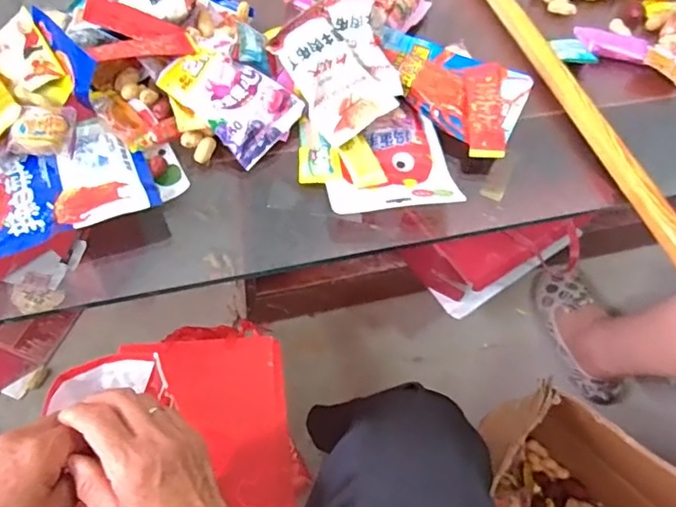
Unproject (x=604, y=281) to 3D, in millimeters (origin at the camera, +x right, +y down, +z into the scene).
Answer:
(516, 52, 1082)

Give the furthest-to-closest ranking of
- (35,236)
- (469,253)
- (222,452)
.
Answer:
(469,253), (222,452), (35,236)

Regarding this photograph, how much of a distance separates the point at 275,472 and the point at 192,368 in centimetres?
15.9

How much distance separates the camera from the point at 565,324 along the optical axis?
95.0 cm

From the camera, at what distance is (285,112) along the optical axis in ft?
1.718

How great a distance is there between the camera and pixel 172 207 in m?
0.927

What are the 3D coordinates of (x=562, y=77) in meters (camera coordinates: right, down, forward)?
(0.241, -0.190, 0.591)

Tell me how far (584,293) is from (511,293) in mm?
124

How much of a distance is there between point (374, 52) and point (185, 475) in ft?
1.365

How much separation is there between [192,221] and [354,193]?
532mm

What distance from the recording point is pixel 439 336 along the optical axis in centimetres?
95.9

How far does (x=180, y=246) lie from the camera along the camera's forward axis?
964 mm

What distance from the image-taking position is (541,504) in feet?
2.538

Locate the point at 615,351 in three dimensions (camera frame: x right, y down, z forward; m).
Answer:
(0.416, 0.146, 0.841)

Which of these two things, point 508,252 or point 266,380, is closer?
point 266,380

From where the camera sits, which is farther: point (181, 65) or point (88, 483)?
point (181, 65)

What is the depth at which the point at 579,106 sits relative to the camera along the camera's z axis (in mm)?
575

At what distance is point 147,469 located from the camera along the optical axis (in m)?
0.334

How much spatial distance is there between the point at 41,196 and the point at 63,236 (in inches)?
13.49

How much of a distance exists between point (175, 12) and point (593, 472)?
78.4 centimetres

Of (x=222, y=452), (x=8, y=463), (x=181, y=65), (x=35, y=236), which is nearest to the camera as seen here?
(x=8, y=463)

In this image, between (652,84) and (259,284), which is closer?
(652,84)

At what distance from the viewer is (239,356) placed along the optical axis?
682 millimetres
